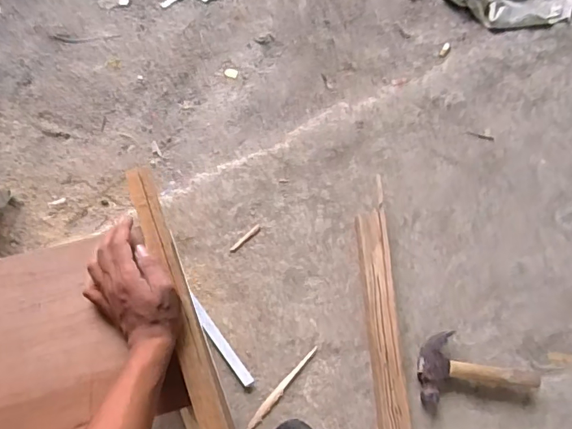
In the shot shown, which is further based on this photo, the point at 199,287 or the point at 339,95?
the point at 339,95

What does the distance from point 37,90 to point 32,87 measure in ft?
0.03

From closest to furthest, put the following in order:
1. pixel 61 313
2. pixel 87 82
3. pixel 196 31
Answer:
1. pixel 61 313
2. pixel 87 82
3. pixel 196 31

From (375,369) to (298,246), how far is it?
0.25 metres

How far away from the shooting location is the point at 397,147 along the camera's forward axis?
90.5 cm

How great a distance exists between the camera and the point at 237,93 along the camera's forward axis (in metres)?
0.87

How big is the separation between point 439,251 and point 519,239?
0.16m

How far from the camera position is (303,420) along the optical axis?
0.72 m

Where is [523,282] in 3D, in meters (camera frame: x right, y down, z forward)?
(0.437, 0.136, 0.909)

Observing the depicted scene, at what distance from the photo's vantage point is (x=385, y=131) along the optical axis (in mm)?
909

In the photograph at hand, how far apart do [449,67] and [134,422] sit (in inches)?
34.92

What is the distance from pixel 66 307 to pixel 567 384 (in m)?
0.86

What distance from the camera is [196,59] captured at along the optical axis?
2.879ft

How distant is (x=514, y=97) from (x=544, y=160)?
137 millimetres

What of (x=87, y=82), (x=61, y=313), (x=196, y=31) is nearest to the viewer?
(x=61, y=313)

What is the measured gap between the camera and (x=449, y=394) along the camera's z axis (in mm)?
807

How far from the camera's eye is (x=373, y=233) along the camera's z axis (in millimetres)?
825

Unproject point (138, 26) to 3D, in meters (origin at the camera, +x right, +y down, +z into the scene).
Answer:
(-0.276, -0.340, 0.861)

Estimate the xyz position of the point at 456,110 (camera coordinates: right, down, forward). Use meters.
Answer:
(0.319, -0.190, 0.966)

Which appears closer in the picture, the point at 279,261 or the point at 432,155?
the point at 279,261

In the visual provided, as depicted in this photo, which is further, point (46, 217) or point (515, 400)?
point (515, 400)

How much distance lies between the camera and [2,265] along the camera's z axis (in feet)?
1.56

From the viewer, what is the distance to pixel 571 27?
3.542 feet
